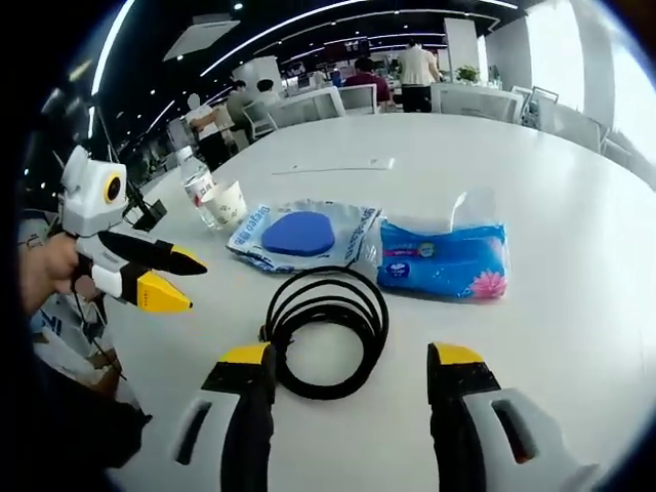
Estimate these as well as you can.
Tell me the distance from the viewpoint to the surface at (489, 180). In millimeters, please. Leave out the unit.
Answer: 335
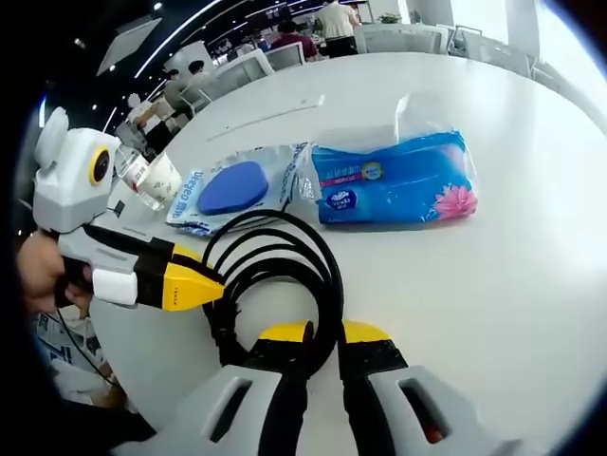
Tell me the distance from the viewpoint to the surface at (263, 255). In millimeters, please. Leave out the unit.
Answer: 182
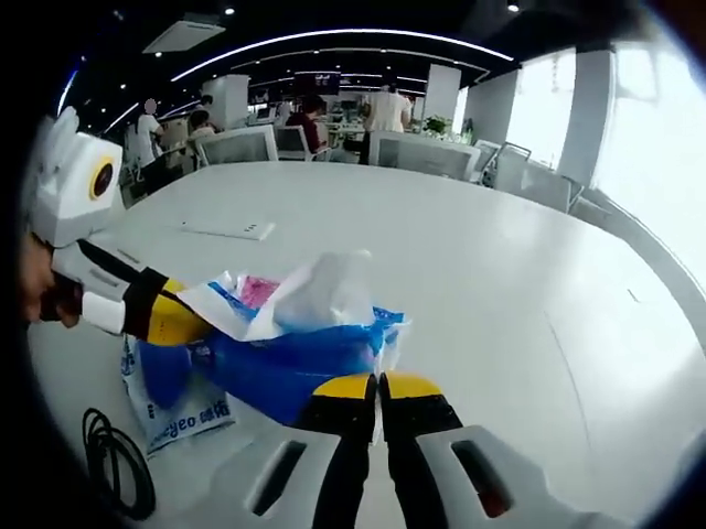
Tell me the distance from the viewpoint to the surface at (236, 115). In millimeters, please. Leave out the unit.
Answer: 3247
